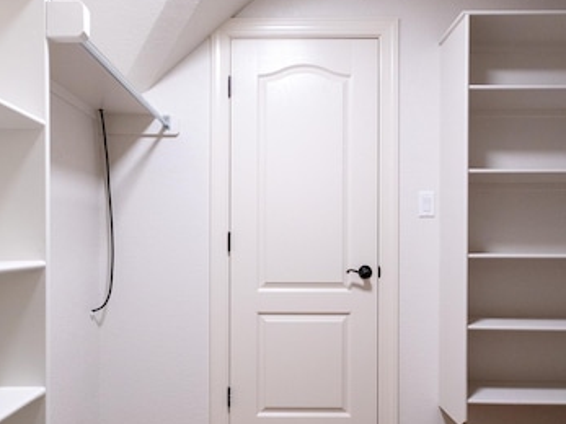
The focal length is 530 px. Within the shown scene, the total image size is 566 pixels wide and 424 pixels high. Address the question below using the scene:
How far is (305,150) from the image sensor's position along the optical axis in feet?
8.44

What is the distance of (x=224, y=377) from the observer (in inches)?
98.6

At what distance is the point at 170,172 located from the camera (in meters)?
2.56

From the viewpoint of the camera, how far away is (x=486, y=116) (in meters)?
2.54

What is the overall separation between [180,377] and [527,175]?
6.02ft

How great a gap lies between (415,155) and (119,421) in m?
1.90

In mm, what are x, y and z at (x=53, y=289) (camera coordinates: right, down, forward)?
(-863, 293, 1974)

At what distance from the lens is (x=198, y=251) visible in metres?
2.55

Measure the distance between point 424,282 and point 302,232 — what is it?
25.0 inches

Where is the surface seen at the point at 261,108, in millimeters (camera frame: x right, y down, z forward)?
(-103, -493, 2591)

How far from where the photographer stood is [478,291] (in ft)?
8.23

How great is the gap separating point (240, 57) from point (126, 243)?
1.05 m

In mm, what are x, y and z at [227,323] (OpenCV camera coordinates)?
(-267, 539, 2522)

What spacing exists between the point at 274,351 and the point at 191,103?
1.26 metres

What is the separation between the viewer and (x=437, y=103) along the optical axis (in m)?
2.58

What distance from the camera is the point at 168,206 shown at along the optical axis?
255cm

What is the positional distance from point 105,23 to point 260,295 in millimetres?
1351

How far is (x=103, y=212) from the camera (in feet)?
8.33
